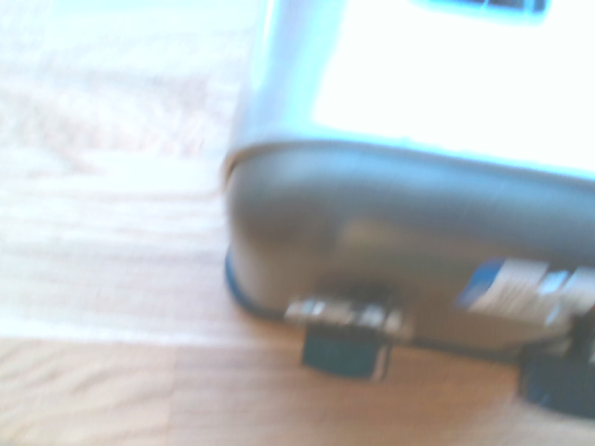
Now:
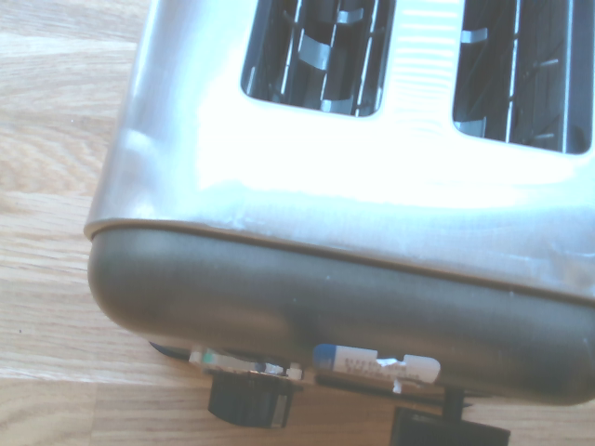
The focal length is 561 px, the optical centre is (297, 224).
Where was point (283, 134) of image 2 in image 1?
[446, 50]
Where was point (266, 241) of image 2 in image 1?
[435, 157]
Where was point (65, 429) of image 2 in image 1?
[146, 389]
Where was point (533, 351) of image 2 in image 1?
out of view
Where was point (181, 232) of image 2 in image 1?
[343, 151]
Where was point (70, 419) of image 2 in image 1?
[151, 379]
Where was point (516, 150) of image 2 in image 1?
out of view
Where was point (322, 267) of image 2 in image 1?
[493, 183]
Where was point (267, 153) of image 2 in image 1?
[431, 70]
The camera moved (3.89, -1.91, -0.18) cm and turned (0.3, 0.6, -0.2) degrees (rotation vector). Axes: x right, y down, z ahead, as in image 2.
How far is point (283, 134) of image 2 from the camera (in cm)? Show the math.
In image 1: (446, 50)
Lens distortion: small
Without the rotation = (446, 50) rotated by (-0.3, -0.6, 0.2) degrees = (440, 54)
Parallax in x = 440 - 283 = 157 px
Pixels from centre = 440 - 297 = 143 px
Depth = (focal length · move right - pixels from centre · move ahead) / parallax = (561 · 3.89 - 143 · (-0.18)) / 157 = (2182.29 - (-25.74)) / 157 = 2208.03 / 157 = 14.1 cm
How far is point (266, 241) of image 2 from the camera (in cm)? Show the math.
In image 1: (435, 157)
Lens distortion: small
Without the rotation = (435, 157) rotated by (-0.3, -0.6, 0.2) degrees = (429, 161)
Parallax in x = 429 - 266 = 163 px
Pixels from centre = 429 - 297 = 132 px
Depth = (focal length · move right - pixels from centre · move ahead) / parallax = (561 · 3.89 - 132 · (-0.18)) / 163 = (2182.29 - (-23.76)) / 163 = 2206.05 / 163 = 13.5 cm
